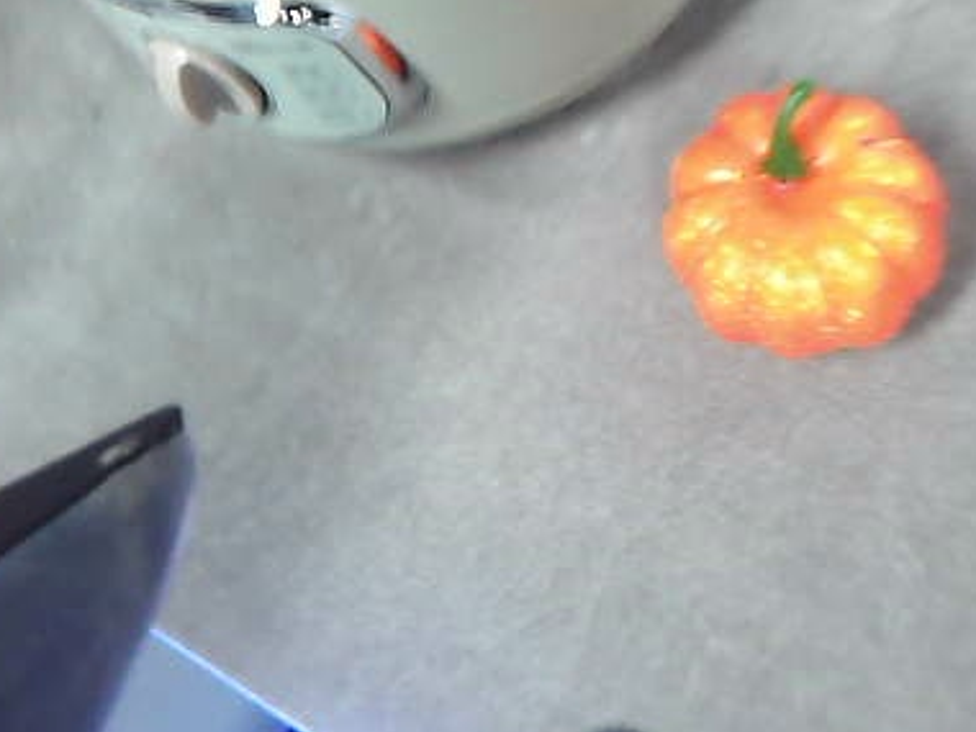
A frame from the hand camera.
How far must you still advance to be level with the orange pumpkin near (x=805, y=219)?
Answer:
About 7.3 inches.
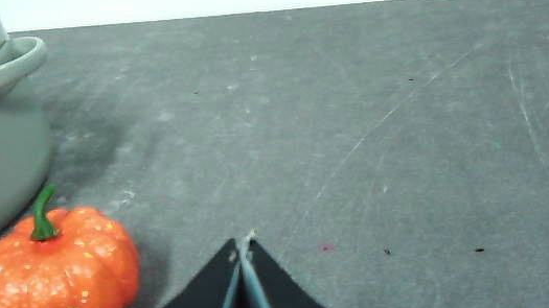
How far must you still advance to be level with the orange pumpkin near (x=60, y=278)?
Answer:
About 3.3 inches.
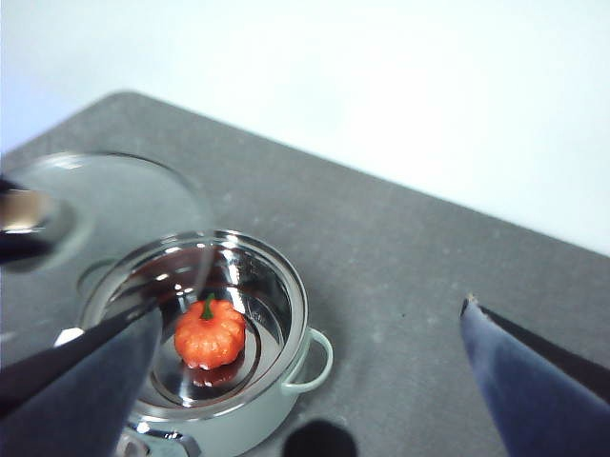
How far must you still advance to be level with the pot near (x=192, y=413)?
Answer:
About 7.3 inches.
